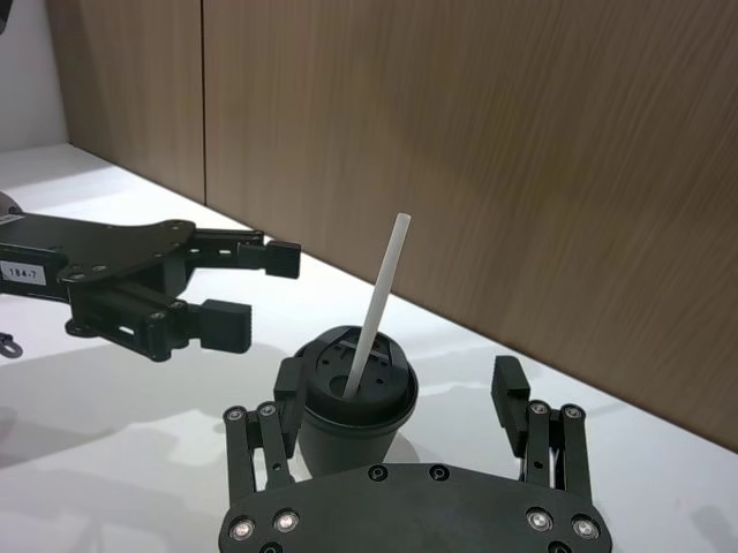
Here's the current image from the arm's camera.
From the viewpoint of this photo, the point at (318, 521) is 0.110 meters away.
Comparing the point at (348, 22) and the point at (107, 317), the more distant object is the point at (348, 22).
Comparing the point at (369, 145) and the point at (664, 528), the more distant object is the point at (369, 145).
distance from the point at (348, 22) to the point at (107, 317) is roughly 0.422 meters
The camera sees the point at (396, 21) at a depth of 0.448 meters.
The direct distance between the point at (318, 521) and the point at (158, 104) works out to 0.719 meters.
